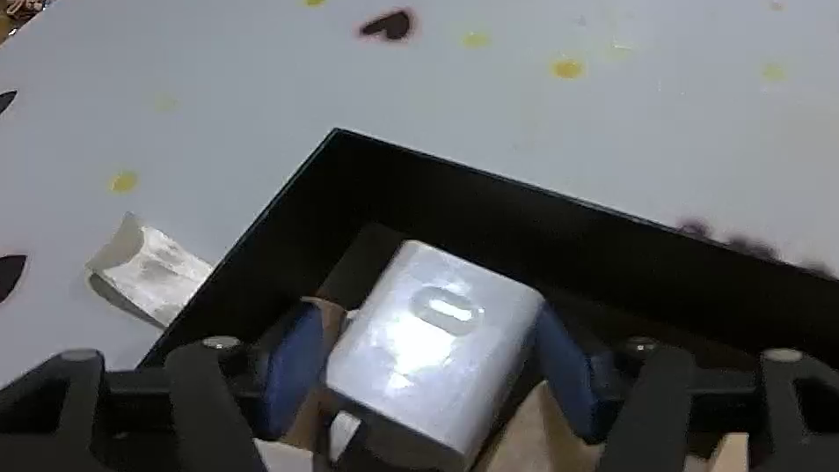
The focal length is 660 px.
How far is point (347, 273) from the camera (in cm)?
21.2
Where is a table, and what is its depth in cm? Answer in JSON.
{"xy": [598, 1], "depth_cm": 33.4}
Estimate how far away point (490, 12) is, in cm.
33.9
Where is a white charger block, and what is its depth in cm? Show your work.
Position in the image: (436, 356)
Opposite edges: (354, 314), (505, 403)
Span in the image = sqrt((505 - 354)^2 + (403 - 314)^2) = 175 px
Physical span: about 4.6 cm
Distance from the camera = focal length * physical span / span in the image = 660 * 4.6 / 175 = 17.3 cm
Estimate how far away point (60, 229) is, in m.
0.275
